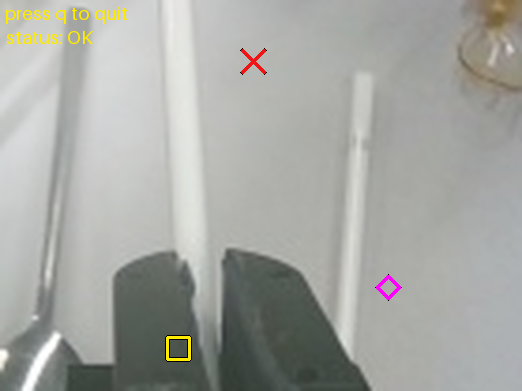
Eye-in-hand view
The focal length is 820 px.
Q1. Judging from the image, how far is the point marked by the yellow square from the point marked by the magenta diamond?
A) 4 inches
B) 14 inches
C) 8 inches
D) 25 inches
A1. C) 8 inches

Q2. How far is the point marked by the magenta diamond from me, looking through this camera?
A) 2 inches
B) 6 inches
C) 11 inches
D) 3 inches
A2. C) 11 inches

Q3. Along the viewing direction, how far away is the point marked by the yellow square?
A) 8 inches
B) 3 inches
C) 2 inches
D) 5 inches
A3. B) 3 inches

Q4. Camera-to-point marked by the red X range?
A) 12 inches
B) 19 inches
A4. A) 12 inches

